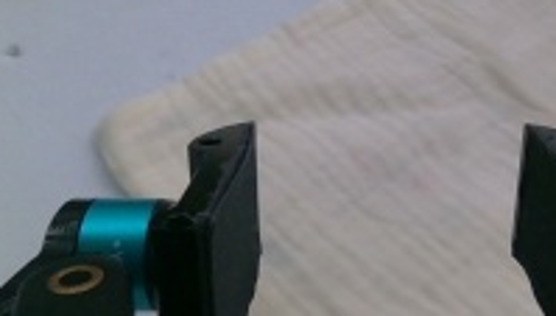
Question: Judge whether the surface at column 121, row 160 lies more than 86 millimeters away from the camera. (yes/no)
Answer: yes

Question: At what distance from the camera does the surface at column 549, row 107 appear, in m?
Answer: 0.243 meters

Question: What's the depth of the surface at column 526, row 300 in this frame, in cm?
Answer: 19.4 centimeters

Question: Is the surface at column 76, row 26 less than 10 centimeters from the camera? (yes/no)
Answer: no

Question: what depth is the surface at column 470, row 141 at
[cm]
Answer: 22.9 centimeters

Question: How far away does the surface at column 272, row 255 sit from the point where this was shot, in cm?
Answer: 19.6 centimeters

